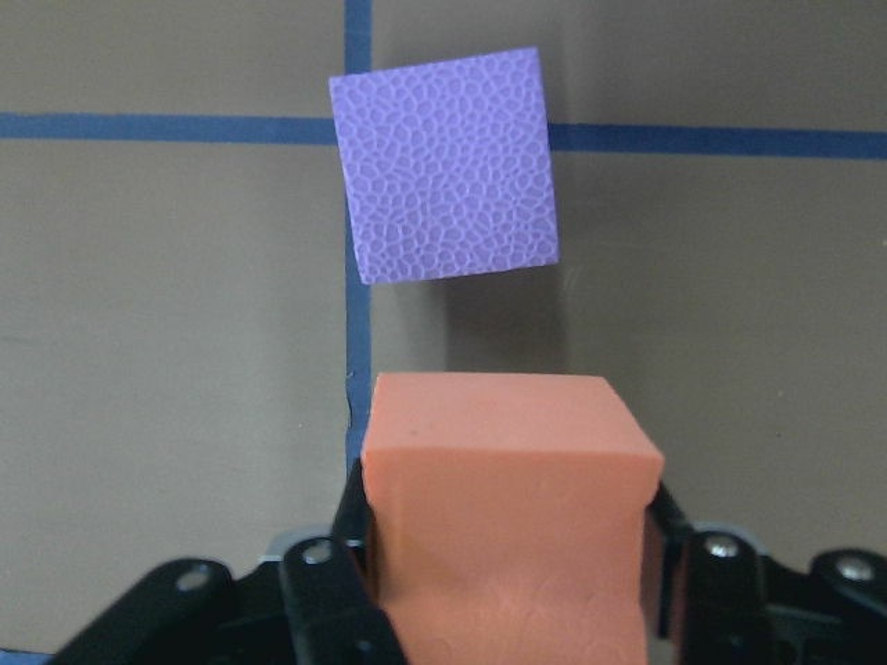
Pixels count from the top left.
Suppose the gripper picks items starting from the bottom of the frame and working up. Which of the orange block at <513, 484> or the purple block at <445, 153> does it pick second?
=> the purple block
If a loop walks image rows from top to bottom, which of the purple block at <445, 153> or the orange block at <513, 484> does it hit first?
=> the purple block
